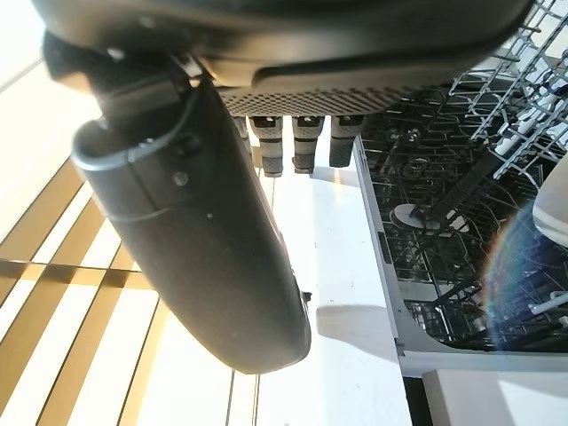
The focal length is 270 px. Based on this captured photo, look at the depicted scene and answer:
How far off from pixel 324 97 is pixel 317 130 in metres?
0.08

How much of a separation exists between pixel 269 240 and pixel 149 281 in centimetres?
3.0

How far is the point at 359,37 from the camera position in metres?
0.04

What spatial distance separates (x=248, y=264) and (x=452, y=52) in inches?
2.24

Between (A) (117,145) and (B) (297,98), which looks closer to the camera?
(A) (117,145)

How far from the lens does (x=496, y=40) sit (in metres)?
0.05

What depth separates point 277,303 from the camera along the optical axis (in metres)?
0.07

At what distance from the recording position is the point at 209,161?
0.164 feet

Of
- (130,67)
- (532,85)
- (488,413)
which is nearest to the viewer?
(130,67)

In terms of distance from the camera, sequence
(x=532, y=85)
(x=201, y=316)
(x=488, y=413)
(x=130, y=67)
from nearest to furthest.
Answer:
1. (x=130, y=67)
2. (x=201, y=316)
3. (x=488, y=413)
4. (x=532, y=85)

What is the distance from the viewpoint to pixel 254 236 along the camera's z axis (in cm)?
6.1

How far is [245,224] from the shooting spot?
58 mm

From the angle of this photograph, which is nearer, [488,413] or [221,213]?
[221,213]

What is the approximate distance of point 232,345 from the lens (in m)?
0.07

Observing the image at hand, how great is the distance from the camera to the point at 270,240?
6.5 centimetres

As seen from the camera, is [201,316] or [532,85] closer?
[201,316]

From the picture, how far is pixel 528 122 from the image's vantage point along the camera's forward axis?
36.8cm

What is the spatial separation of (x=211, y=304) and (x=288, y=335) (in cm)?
2.8

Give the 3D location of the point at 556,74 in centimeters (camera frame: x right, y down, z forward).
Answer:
(35.1, -18.7, 33.7)

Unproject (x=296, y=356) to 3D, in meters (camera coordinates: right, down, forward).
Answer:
(0.005, 0.044, 0.087)

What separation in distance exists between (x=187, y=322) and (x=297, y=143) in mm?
123

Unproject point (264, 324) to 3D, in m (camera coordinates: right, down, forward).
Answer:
(-0.005, 0.028, 0.072)
